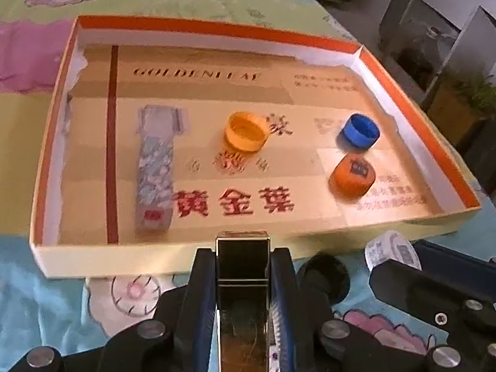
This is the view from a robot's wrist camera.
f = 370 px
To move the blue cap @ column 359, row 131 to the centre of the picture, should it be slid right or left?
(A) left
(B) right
A
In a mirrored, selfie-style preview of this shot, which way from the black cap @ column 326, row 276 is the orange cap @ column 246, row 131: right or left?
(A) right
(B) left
A
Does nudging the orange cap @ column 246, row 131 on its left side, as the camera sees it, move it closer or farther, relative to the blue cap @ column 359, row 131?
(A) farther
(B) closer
B
